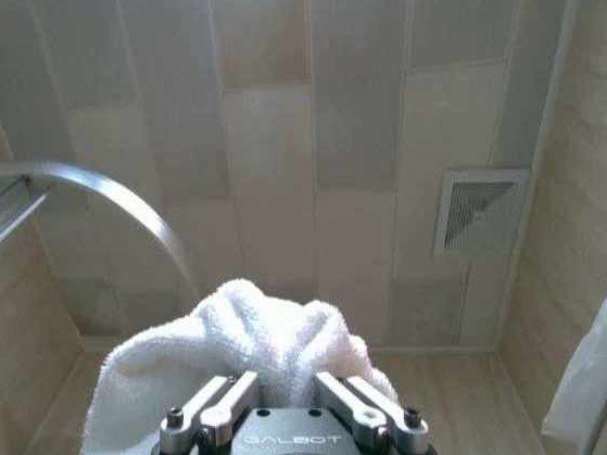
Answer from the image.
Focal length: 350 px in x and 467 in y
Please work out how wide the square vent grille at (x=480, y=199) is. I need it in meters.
Roughly 0.286 meters.
